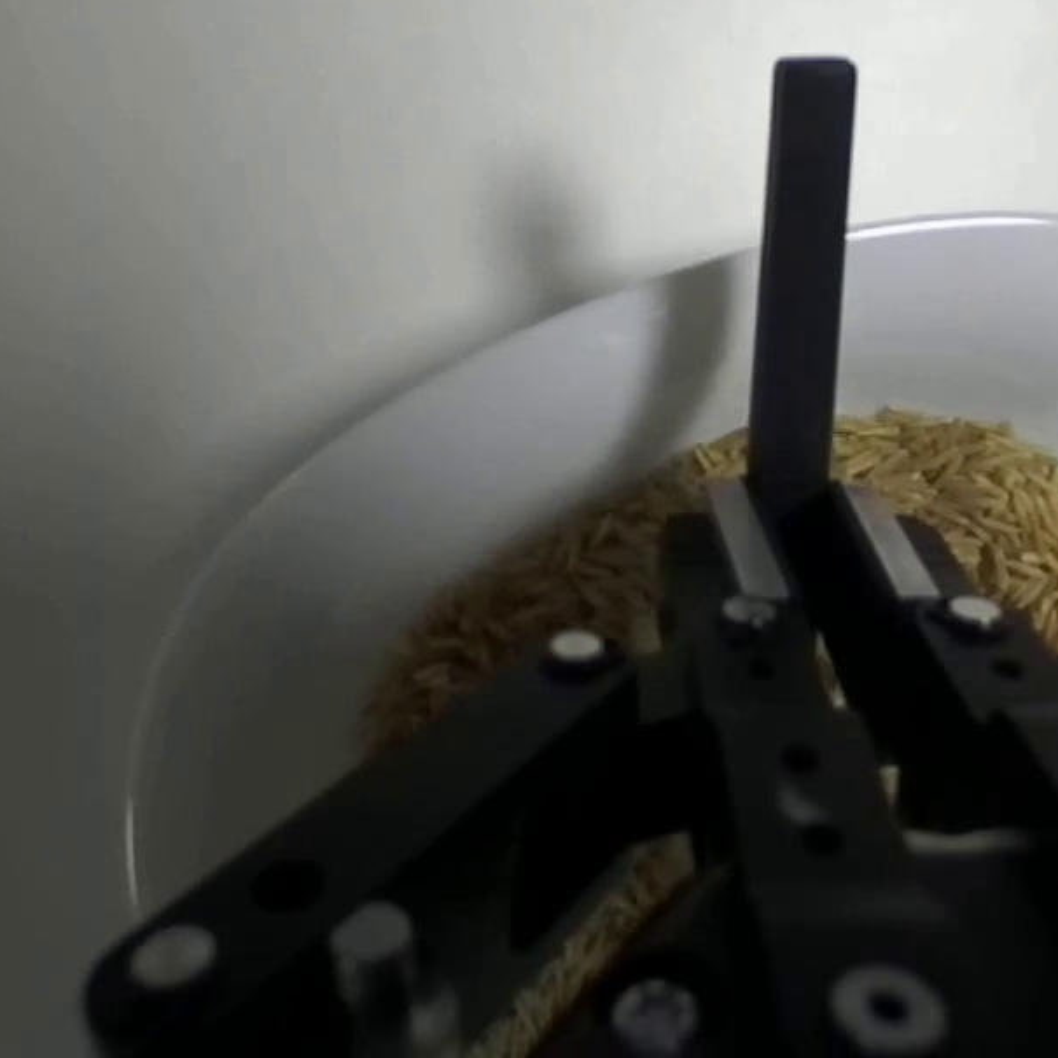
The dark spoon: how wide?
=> 1.0 cm.
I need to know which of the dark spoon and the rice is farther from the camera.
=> The rice.
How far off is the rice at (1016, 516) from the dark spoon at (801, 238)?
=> 8.7 cm.
